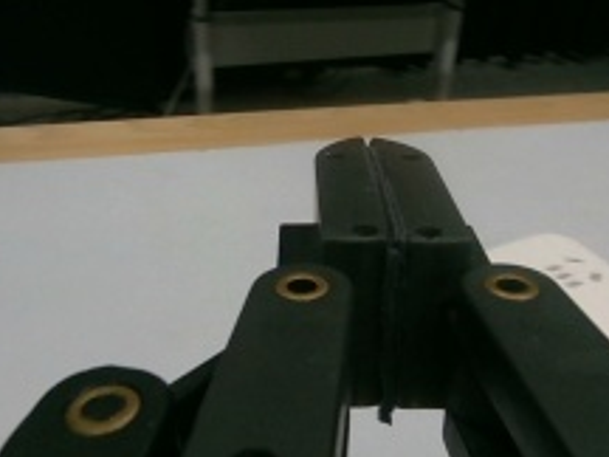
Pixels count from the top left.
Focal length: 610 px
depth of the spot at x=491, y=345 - 6.8cm
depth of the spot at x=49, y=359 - 27.3cm
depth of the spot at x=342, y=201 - 9.4cm
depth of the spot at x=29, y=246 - 34.2cm
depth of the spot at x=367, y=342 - 8.7cm
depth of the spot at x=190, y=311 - 30.3cm
